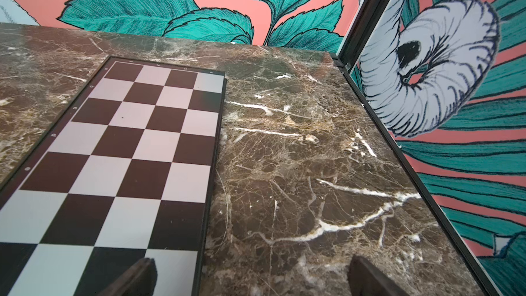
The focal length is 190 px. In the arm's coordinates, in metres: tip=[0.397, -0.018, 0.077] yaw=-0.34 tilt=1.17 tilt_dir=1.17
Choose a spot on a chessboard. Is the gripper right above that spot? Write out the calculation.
Chessboard: pixel (102, 201)
Spot straight below the gripper: (238, 289)
Offset right in the image ≈ -0.101 m
Offset up in the image ≈ 0.043 m
Image right, in the arm's axes = (cos(yaw), sin(yaw)) = (cos(-0.34), sin(-0.34)) = (0.943, -0.333)
Image up, in the arm's axes = (-sin(yaw), cos(yaw)) = (0.333, 0.943)
Move = offset right × image right + offset up × image up = -0.101 × (0.943, -0.333) + 0.043 × (0.333, 0.943) = (-0.081, 0.074) m
Goal = tip + move = (0.397, -0.018) + (-0.081, 0.074) = (0.316, 0.056) m
Distance to move = √((-0.081)² + 0.074²) = 0.110 m
Lined up (within 0.02 m)? 0.110 ≥ 0.02, so no
